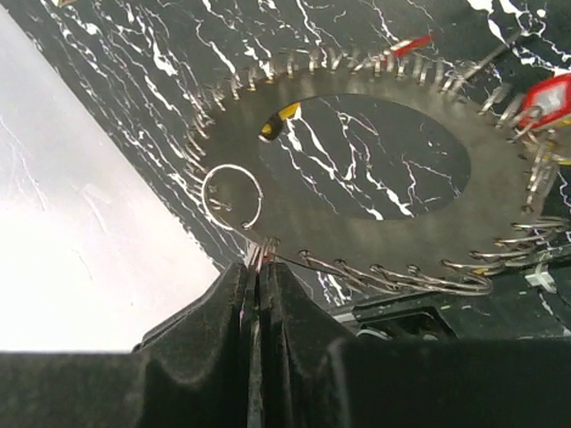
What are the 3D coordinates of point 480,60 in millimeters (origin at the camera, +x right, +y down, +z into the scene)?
(125, -99, 309)

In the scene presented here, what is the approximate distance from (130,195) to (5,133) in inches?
8.24

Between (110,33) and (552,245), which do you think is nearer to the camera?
(552,245)

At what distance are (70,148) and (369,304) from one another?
532mm

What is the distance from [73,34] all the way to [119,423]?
71.9cm

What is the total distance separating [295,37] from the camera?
397mm

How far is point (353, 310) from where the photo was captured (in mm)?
564

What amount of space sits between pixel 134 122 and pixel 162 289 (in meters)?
0.27

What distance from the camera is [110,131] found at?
74.1 centimetres

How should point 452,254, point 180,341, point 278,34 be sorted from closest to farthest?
point 180,341 < point 452,254 < point 278,34

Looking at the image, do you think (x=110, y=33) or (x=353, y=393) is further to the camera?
(x=110, y=33)

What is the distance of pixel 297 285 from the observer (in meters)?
0.12

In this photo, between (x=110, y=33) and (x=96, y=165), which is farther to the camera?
(x=96, y=165)

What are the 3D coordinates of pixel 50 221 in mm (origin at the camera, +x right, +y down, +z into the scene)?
(-358, 12, 715)

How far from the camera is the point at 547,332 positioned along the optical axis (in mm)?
405

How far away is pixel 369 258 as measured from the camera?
164 mm

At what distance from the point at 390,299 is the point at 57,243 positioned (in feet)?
1.63

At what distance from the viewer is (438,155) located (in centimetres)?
37.1

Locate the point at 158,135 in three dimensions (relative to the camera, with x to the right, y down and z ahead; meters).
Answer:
(-0.172, -0.107, 0.643)

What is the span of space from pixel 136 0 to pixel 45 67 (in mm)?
342

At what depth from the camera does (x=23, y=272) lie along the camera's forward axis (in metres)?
0.68

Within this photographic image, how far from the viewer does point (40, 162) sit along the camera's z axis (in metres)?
0.73

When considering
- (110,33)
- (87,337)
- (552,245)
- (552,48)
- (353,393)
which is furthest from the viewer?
(87,337)
